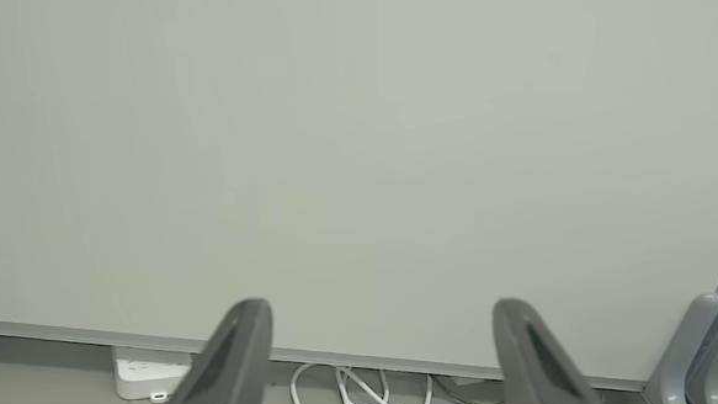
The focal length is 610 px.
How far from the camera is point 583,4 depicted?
0.603m

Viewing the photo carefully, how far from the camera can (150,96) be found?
0.617 metres

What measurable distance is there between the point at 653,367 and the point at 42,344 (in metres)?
0.844

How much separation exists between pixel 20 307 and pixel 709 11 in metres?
0.819

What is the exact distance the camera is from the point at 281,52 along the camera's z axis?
1.991 ft

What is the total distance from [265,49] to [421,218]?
245mm

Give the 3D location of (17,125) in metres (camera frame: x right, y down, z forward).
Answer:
(-0.333, -0.074, 0.622)

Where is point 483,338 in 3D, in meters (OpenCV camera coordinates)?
(0.163, 0.179, 0.772)

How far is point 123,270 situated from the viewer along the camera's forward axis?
696 mm

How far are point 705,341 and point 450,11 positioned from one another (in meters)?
0.602

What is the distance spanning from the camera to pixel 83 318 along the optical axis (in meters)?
0.720

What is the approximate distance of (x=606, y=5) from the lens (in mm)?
604

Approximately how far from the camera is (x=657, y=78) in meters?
0.639

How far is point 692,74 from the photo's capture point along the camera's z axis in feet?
2.094

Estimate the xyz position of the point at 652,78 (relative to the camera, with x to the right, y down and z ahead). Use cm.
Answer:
(31.2, -13.2, 63.8)

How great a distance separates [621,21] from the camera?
611 mm

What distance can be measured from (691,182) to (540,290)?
0.717 ft

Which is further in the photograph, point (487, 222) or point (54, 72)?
point (487, 222)

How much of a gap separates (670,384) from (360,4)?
0.671m

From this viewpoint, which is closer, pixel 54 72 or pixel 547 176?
pixel 54 72

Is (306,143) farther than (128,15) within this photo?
Yes
